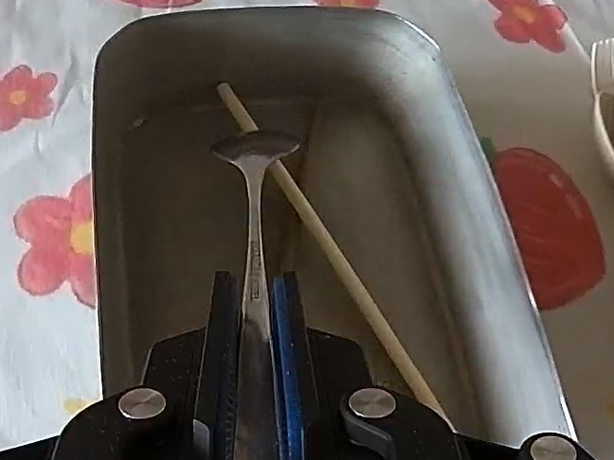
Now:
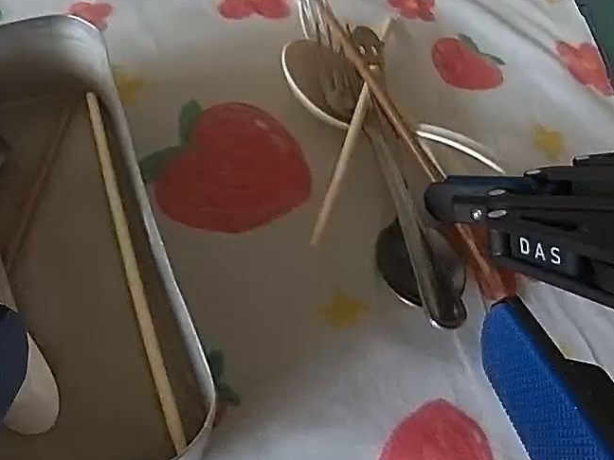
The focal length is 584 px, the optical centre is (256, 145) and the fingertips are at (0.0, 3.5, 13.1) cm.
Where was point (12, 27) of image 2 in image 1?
[310, 13]
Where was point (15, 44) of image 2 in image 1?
[307, 32]
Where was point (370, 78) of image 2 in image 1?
out of view
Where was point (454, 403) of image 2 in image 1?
out of view
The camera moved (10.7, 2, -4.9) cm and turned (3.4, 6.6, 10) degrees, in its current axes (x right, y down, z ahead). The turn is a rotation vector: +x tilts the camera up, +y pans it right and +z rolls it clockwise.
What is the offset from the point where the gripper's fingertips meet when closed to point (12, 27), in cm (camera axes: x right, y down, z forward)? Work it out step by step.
In image 1: (310, 13)
Lens distortion: too large to triangulate
Depth ≈ 26.0 cm
Right of the camera ≈ -11.7 cm
Down from the camera ≈ -5.7 cm
From the fingertips = (right, down, depth) - fingertips = (-11.7, -5.7, 26.0) - (0.0, 3.5, 13.1) = (-11.7, -9.2, 12.9) cm
Between the fingers? no
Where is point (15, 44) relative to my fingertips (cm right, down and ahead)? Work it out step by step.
In image 1: (307, 32)
Lens distortion: too large to triangulate
Depth ≈ 26.6 cm
Right of the camera ≈ -11.8 cm
Down from the camera ≈ -5.0 cm
From the fingertips = (right, down, depth) - fingertips = (-11.8, -5.0, 26.6) - (0.0, 3.5, 13.1) = (-11.8, -8.5, 13.5) cm
Between the fingers? no
